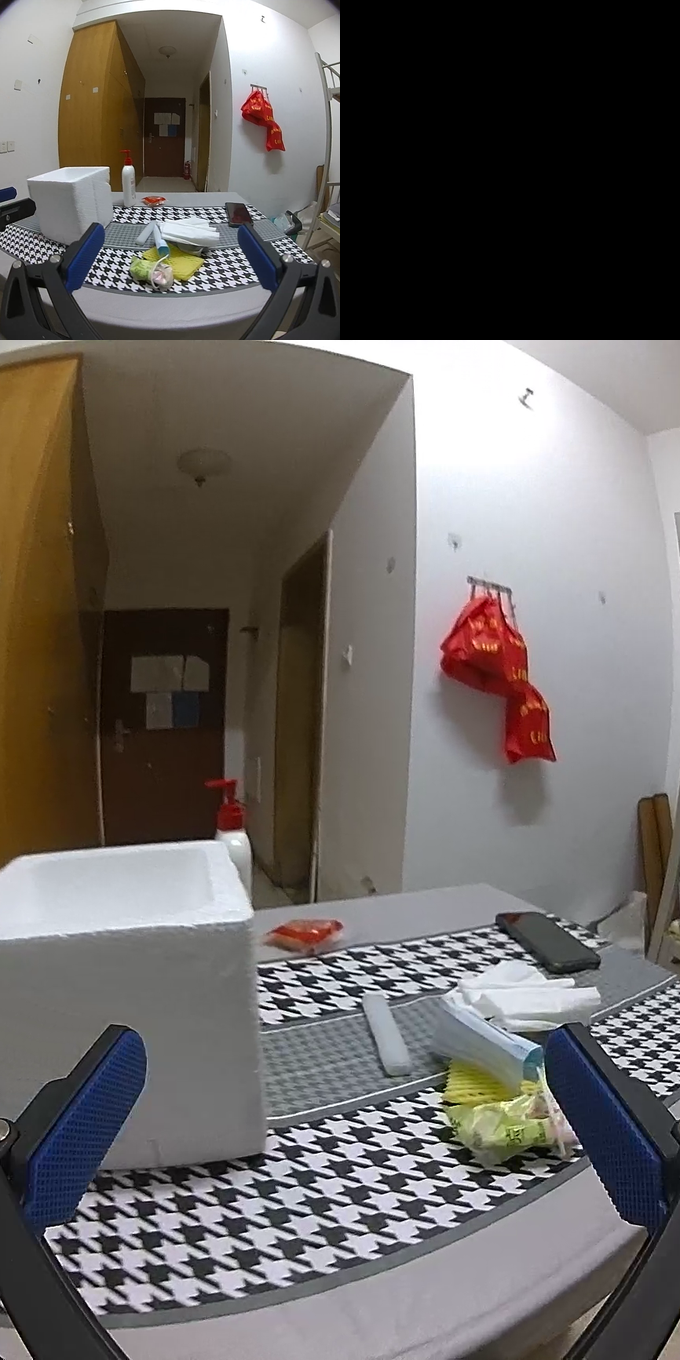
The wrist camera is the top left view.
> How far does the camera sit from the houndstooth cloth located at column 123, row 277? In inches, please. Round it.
That's 9 inches.
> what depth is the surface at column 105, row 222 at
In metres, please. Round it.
I'd estimate 0.39 metres.
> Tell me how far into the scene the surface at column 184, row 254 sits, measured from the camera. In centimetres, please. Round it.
Estimated at 29 centimetres.
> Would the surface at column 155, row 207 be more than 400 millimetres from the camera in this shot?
yep
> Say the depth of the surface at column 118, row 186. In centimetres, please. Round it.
About 210 centimetres.
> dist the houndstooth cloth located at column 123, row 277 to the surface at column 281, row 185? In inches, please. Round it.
approx 71 inches
